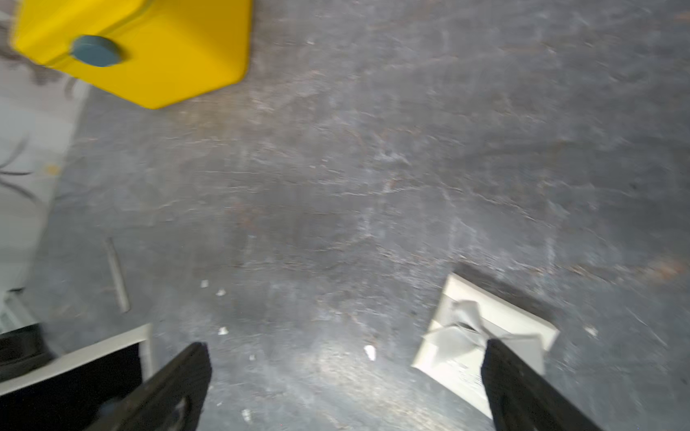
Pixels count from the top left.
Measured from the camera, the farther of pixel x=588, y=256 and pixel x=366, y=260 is pixel x=366, y=260.
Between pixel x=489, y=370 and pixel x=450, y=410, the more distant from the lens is pixel x=450, y=410.
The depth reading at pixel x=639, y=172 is 19.6 cm.
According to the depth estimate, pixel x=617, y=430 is 18.7 cm from the camera.
